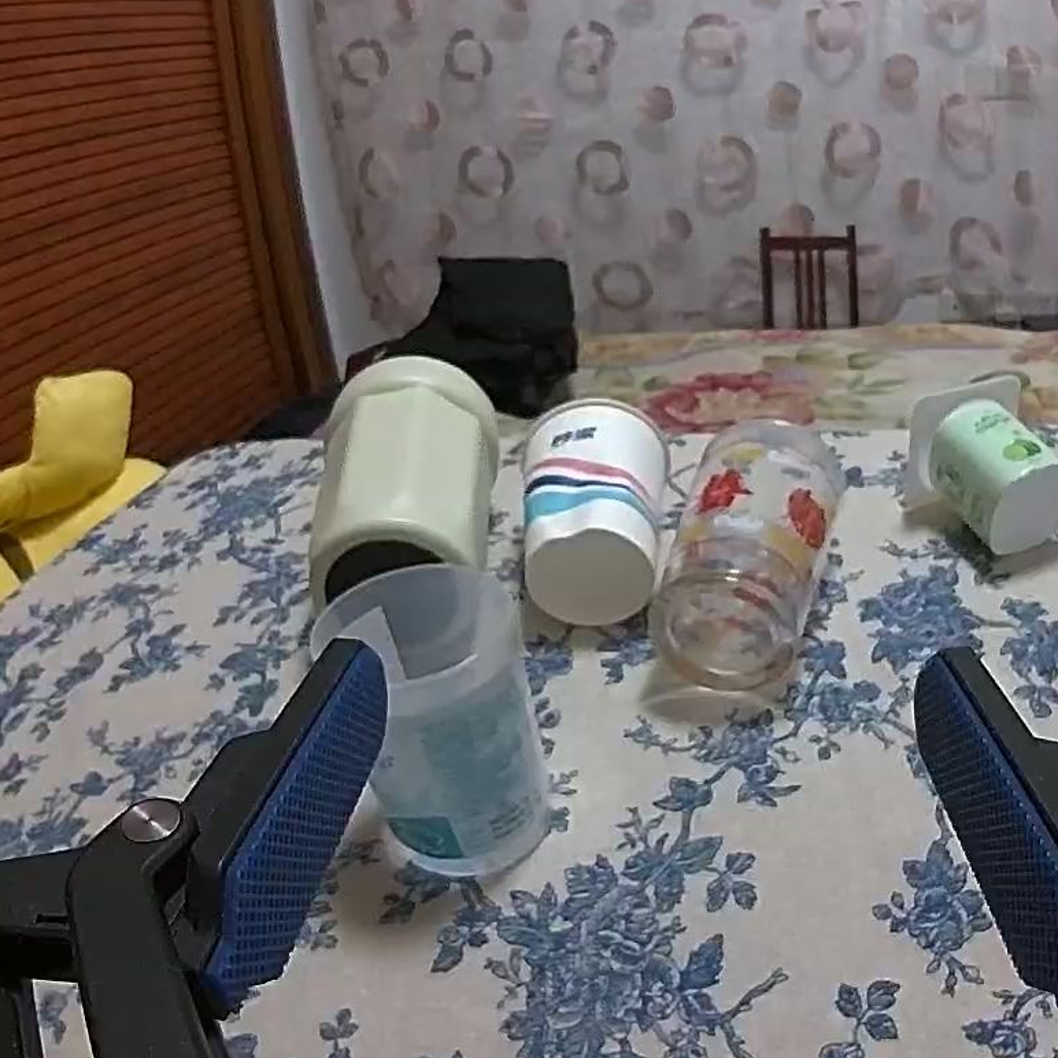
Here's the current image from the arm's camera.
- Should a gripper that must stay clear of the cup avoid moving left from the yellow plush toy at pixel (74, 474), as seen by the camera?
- no
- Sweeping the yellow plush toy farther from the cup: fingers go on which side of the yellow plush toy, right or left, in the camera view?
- right
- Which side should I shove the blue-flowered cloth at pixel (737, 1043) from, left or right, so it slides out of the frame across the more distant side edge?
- right
